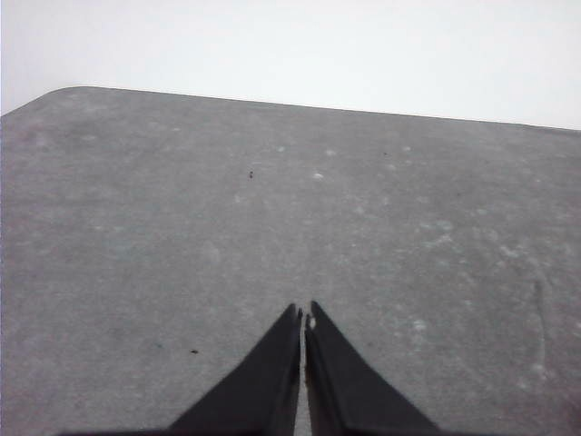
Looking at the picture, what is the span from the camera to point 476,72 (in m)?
0.67

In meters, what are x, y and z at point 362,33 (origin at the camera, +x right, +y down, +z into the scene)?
(0.093, -0.284, 0.638)

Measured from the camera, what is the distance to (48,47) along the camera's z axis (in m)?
0.65

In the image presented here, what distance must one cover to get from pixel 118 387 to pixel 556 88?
75.1cm

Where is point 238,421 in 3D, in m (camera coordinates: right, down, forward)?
(-0.011, 0.034, 0.069)

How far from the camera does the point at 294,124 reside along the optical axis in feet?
2.06

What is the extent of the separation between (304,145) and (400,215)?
19.4cm

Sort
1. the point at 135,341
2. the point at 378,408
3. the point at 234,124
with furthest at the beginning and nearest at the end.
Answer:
the point at 234,124
the point at 135,341
the point at 378,408

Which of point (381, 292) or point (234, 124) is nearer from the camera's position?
point (381, 292)

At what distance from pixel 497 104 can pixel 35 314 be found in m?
0.70

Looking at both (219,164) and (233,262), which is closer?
(233,262)

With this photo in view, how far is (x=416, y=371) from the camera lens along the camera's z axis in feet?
0.84

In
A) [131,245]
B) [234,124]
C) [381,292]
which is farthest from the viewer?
[234,124]

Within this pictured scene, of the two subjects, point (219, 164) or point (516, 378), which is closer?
point (516, 378)

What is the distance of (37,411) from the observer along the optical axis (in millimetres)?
212

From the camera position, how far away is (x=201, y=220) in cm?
38.0

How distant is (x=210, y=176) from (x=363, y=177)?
0.18 metres

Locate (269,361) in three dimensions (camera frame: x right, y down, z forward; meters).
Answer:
(-0.007, 0.031, 0.090)

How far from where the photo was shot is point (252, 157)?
509mm

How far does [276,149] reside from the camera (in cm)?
53.9

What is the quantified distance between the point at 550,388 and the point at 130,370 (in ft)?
0.83

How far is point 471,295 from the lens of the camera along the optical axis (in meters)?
0.32

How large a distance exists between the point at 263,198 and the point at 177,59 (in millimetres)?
369
